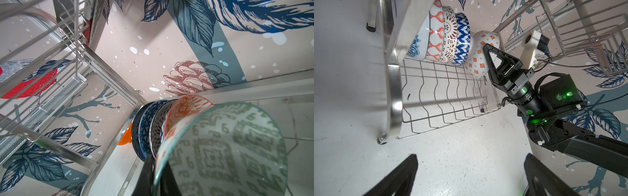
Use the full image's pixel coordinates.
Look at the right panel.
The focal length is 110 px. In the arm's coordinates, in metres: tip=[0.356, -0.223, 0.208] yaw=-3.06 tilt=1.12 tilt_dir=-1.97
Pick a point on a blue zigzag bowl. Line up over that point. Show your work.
Blue zigzag bowl: pixel (462, 38)
Where the gripper would land: (402, 156)
Offset right in the picture: about 0.022 m
Offset up in the picture: about 0.201 m
Picture right, in the arm's axes = (cos(yaw), sin(yaw)) = (cos(-3.06), sin(-3.06)) = (-0.997, -0.082)
Picture up, in the arm's axes = (-sin(yaw), cos(yaw)) = (0.082, -0.997)
Move = offset right * picture right + offset up * picture up = 0.022 * (-0.997, -0.082) + 0.201 * (0.082, -0.997) = (-0.005, -0.202) m
Goal = tip + move = (0.356, -0.223) + (-0.005, -0.202) = (0.351, -0.425) m
Length of the move = sqrt((-0.005)^2 + (-0.202)^2) = 0.202 m
Already lined up (within 0.02 m)? 0.202 >= 0.02, so no
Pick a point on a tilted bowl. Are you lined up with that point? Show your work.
Tilted bowl: pixel (477, 56)
Where the gripper would land: (402, 156)
Offset right in the picture: about 0.065 m
Offset up in the picture: about 0.185 m
Picture right, in the arm's axes = (cos(yaw), sin(yaw)) = (cos(-3.06), sin(-3.06)) = (-0.997, -0.082)
Picture up, in the arm's axes = (-sin(yaw), cos(yaw)) = (0.082, -0.997)
Move = offset right * picture right + offset up * picture up = 0.065 * (-0.997, -0.082) + 0.185 * (0.082, -0.997) = (-0.050, -0.190) m
Goal = tip + move = (0.356, -0.223) + (-0.050, -0.190) = (0.306, -0.413) m
Length of the move = sqrt((-0.050)^2 + (-0.190)^2) = 0.196 m
Lined up (within 0.02 m)? 0.196 >= 0.02, so no
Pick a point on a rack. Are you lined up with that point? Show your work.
Rack: pixel (392, 88)
Where the gripper would land: (402, 156)
Offset right in the picture: about -0.063 m
Offset up in the picture: about 0.058 m
Picture right, in the arm's axes = (cos(yaw), sin(yaw)) = (cos(-3.06), sin(-3.06)) = (-0.997, -0.082)
Picture up, in the arm's axes = (-sin(yaw), cos(yaw)) = (0.082, -0.997)
Move = offset right * picture right + offset up * picture up = -0.063 * (-0.997, -0.082) + 0.058 * (0.082, -0.997) = (0.068, -0.053) m
Goal = tip + move = (0.356, -0.223) + (0.068, -0.053) = (0.424, -0.276) m
Length of the move = sqrt(0.068^2 + (-0.053)^2) = 0.086 m
Lined up (within 0.02 m)? 0.086 >= 0.02, so no
